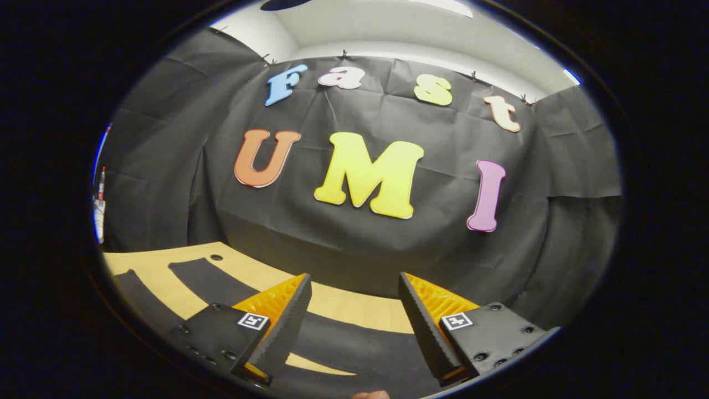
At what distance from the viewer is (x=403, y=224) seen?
1.952 ft

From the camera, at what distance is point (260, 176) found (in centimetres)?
69.9

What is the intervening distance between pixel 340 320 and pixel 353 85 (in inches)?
41.47

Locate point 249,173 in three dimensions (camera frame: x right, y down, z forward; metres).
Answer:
(-0.488, -0.161, 0.710)

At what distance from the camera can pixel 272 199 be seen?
2.251 feet

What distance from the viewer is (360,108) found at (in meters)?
0.653

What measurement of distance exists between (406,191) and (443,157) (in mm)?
218

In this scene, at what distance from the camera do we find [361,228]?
0.606 m

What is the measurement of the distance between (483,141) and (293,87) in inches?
38.66

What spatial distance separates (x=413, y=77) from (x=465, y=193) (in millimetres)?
689

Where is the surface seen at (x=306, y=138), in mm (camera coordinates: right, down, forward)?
(-205, -312, 684)

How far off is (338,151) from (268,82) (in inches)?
30.87

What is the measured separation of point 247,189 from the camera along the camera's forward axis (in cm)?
71.5

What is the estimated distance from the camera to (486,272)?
57.5 centimetres

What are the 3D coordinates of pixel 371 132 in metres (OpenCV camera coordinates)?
(0.061, -0.317, 0.643)

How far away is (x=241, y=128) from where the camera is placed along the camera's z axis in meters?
0.749

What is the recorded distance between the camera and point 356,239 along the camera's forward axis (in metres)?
0.602

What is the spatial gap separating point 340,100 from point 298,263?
0.801 meters
